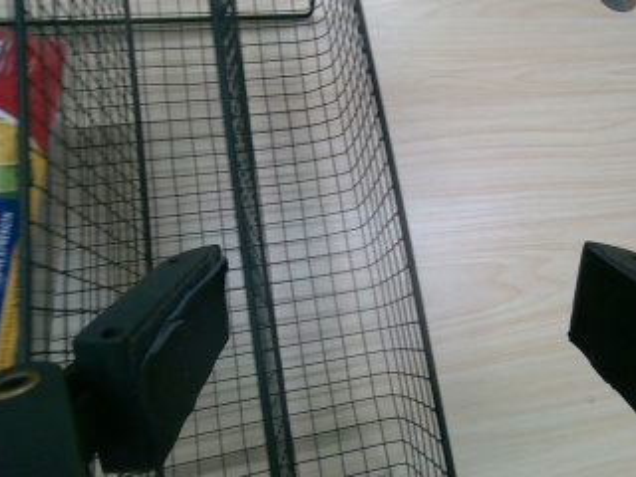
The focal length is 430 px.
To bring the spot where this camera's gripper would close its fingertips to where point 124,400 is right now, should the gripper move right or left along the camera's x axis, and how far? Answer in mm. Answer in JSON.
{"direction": "left", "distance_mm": 49}

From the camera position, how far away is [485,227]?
1.065 feet

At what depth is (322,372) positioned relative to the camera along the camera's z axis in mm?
292

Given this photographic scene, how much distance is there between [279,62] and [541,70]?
229 mm

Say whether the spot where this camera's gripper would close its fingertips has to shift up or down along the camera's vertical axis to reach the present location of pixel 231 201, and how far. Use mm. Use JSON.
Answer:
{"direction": "up", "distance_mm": 33}

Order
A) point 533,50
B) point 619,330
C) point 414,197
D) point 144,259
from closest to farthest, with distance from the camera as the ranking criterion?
point 619,330
point 144,259
point 414,197
point 533,50

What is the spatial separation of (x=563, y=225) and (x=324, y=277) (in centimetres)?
19.8

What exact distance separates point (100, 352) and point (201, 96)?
0.296 meters

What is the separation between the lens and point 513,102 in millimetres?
354

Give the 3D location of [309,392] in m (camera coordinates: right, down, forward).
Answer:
(-0.005, 0.103, 0.289)

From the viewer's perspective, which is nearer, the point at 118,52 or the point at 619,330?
the point at 619,330

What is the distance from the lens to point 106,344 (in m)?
0.064

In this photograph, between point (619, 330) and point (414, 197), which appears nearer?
point (619, 330)

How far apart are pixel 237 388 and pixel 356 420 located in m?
0.082

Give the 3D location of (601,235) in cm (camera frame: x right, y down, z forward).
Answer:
(23.2, -0.2, 33.2)

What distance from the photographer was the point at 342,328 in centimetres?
30.0

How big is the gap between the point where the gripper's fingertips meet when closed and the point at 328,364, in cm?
19.8

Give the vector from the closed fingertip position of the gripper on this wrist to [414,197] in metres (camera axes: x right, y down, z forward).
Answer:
(0.054, -0.039, 0.214)

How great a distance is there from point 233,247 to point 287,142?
89mm

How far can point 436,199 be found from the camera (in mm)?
327

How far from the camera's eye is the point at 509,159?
0.340 m

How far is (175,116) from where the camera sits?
0.323m

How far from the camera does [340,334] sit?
0.299 metres

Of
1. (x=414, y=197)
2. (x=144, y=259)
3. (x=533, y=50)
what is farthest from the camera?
(x=533, y=50)

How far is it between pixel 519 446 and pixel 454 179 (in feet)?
0.654

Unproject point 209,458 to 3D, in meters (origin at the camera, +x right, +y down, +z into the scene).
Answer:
(-0.067, 0.138, 0.276)

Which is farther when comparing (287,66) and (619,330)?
(287,66)
